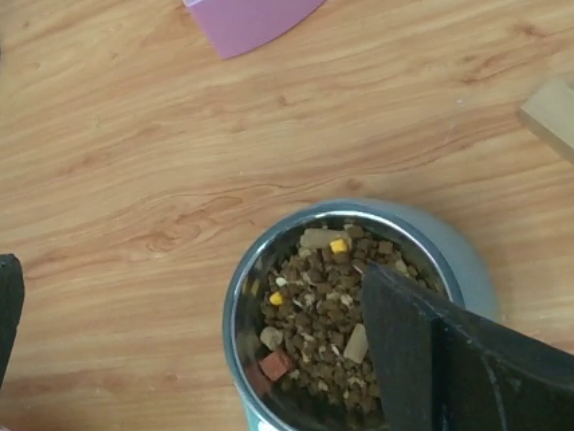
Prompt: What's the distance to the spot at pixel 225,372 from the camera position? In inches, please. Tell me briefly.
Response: About 15.2 inches from the camera.

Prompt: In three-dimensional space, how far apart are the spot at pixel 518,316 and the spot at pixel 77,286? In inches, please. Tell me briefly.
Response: approx 12.3 inches

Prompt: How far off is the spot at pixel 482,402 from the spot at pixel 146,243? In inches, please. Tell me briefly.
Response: approx 14.5 inches

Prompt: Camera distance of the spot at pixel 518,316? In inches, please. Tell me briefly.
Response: Estimated at 13.3 inches.

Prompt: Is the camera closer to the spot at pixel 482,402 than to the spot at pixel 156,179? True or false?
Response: true

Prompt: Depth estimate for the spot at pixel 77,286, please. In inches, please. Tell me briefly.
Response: Its depth is about 17.5 inches.

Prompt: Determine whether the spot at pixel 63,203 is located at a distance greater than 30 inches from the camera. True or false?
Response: false

